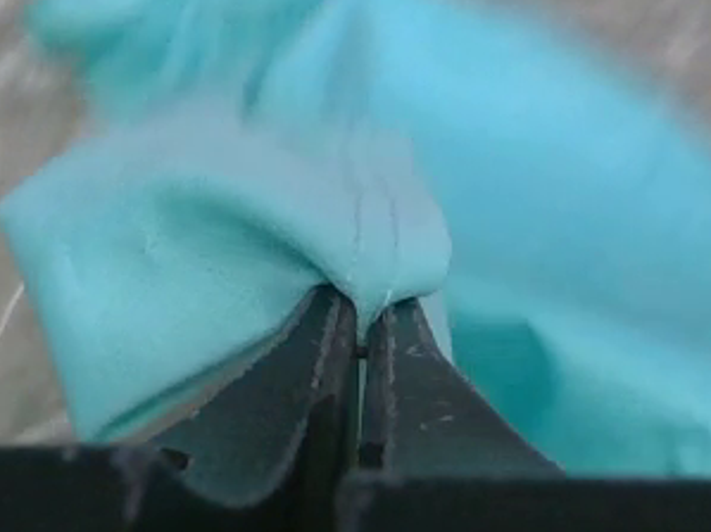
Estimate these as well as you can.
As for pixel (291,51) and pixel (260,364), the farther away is pixel (291,51).
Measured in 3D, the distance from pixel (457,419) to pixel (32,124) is 13.8 inches.
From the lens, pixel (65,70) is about 16.0 inches away.
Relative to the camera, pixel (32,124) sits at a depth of 15.6 inches.
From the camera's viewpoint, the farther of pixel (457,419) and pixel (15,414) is pixel (15,414).
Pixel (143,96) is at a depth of 16.2 inches.
